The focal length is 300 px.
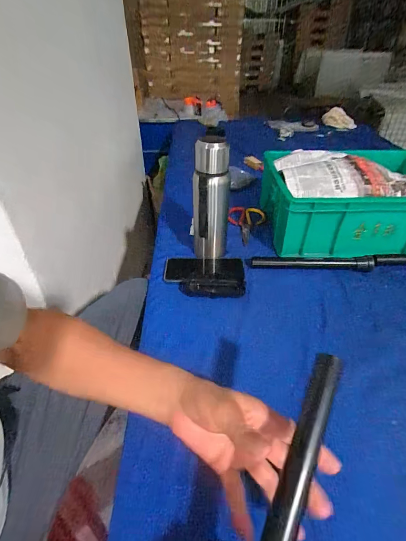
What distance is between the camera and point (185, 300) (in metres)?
0.55

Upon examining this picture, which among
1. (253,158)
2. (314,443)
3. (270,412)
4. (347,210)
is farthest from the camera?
(253,158)

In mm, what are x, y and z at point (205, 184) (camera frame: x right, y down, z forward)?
(4, -159, 548)

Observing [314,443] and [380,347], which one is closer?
[314,443]

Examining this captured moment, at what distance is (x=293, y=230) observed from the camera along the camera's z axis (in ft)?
2.04

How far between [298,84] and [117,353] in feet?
3.57

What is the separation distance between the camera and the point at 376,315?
51.6 cm

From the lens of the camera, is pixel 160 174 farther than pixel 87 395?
Yes

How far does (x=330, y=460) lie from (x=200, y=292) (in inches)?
13.38

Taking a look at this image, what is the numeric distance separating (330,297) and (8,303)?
496 millimetres

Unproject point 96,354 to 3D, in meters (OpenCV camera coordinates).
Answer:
(-0.130, 0.102, 0.363)

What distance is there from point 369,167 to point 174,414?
656 millimetres

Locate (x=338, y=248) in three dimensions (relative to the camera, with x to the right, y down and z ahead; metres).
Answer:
(0.288, -0.046, 0.633)

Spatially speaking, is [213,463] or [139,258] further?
[139,258]

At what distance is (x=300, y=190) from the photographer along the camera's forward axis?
0.62m

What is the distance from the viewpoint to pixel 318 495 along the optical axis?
0.28m

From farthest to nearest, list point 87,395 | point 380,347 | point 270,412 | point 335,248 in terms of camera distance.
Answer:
point 335,248 > point 380,347 > point 87,395 > point 270,412

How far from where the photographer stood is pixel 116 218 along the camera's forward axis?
1102mm

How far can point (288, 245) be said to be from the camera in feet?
2.13

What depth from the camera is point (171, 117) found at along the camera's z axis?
5.146 ft

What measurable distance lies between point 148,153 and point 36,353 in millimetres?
1575

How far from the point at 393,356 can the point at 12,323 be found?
525mm

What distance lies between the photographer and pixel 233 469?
30.5cm
